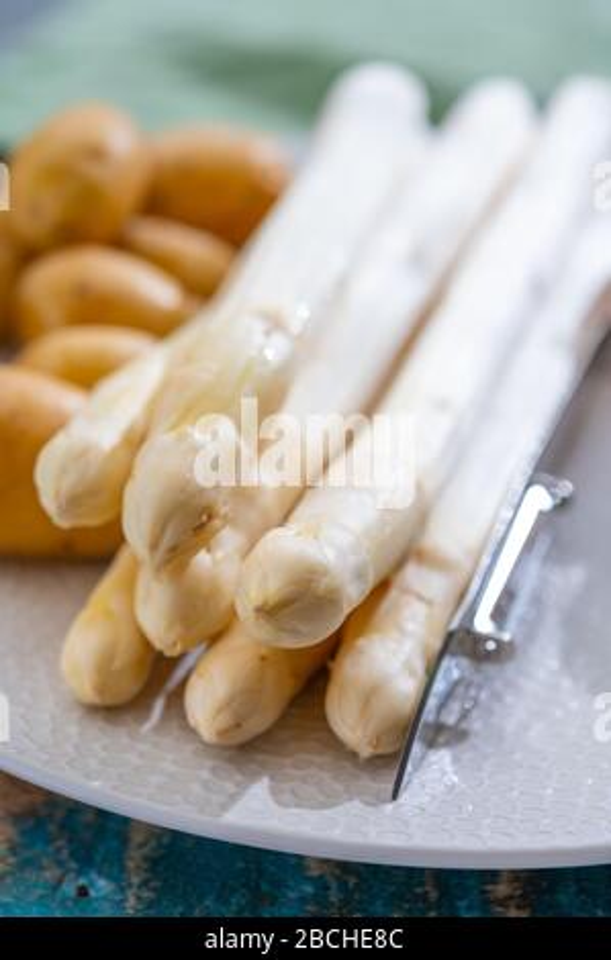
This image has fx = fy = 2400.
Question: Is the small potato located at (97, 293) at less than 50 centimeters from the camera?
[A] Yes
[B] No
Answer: [B] No

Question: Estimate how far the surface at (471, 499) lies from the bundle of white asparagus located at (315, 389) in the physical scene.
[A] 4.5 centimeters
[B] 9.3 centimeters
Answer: [A] 4.5 centimeters

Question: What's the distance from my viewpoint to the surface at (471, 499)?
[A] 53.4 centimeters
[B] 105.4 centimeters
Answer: [A] 53.4 centimeters

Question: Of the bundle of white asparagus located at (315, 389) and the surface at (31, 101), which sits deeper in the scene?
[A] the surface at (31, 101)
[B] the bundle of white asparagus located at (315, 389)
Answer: [A] the surface at (31, 101)

